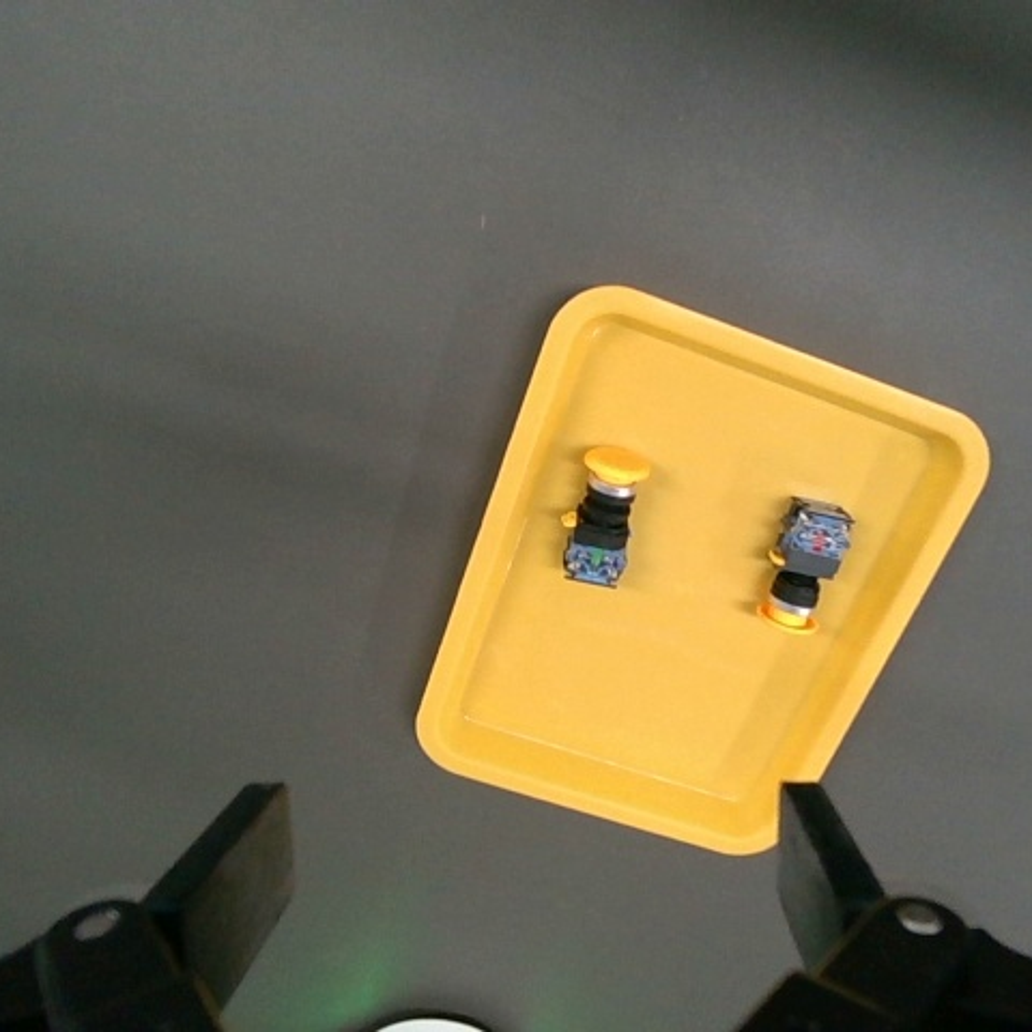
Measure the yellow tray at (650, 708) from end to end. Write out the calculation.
Real size ≈ 26.5 cm
Endpoints: (487, 510), (890, 654)
Size in the image = √((890 − 487)² + (654 − 510)²) = 428 px
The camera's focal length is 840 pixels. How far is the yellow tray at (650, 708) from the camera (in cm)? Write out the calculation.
Distance = focal length × real size / size in the image = 840 × 26.5 / 428 = 52.0 cm
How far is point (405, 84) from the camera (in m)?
0.437
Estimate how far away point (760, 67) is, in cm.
43.0
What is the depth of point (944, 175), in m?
0.447
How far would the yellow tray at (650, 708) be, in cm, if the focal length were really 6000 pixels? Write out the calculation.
Distance = focal length × real size / size in the image = 6000 × 26.5 / 428 = 371.5 cm
